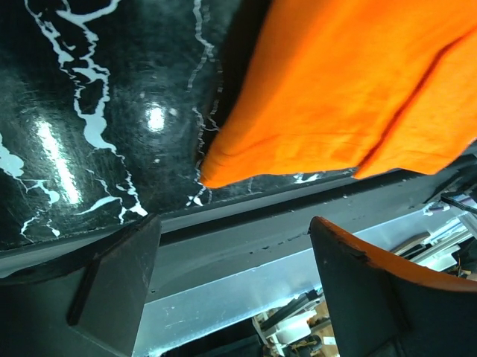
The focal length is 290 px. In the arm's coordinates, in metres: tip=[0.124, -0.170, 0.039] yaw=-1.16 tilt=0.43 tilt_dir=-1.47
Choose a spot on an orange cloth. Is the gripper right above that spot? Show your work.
Orange cloth: at (363, 83)
Going straight down, the gripper lands at: (222, 189)
Gap right in the picture ≈ 0.078 m
Gap up in the picture ≈ 0.044 m
Picture right, in the arm's axes = (cos(yaw), sin(yaw)) = (cos(-1.16), sin(-1.16)) = (0.399, -0.917)
Picture up, in the arm's axes = (-sin(yaw), cos(yaw)) = (0.917, 0.399)
Move = gap right × picture right + gap up × picture up = 0.078 × (0.399, -0.917) + 0.044 × (0.917, 0.399) = (0.071, -0.054) m
Goal = tip + move = (0.124, -0.170) + (0.071, -0.054) = (0.195, -0.224) m
Length of the move = √(0.071² + (-0.054)²) = 0.089 m
Lined up (within 0.02 m)? 0.089 ≥ 0.02, so no
